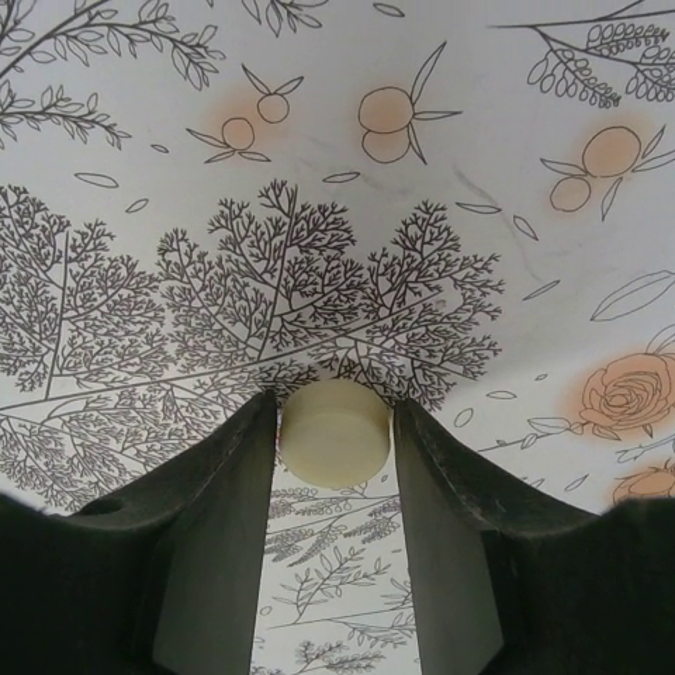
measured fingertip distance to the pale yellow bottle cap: 0.010 m
